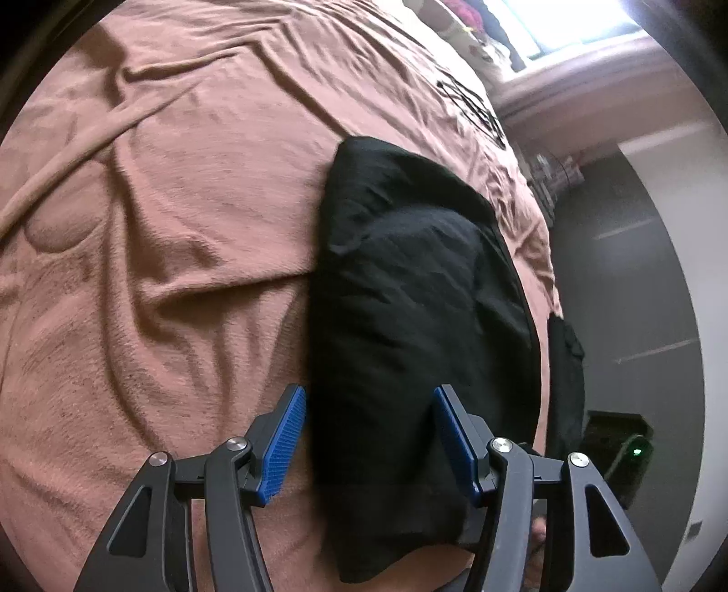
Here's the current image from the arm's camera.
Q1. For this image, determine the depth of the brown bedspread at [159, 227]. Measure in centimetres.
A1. 9.4 centimetres

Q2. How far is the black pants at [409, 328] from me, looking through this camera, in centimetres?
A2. 13.2 centimetres

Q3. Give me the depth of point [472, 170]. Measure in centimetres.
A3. 35.9 centimetres

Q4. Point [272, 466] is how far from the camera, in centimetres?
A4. 7.2 centimetres

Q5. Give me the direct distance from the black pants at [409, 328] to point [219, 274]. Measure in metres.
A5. 0.091 metres

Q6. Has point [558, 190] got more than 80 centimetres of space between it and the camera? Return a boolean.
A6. True

